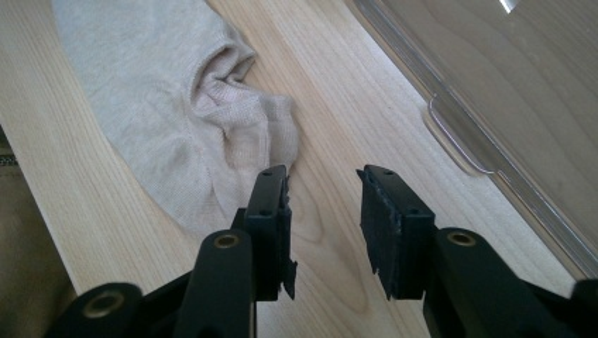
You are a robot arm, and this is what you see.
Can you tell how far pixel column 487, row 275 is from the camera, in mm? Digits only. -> 56
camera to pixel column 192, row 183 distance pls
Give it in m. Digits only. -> 0.155
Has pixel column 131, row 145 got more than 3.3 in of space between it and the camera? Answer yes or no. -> yes
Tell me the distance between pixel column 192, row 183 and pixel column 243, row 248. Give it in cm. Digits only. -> 9.8
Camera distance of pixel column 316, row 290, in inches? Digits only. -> 5.5
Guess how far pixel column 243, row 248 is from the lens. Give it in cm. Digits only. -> 6.7
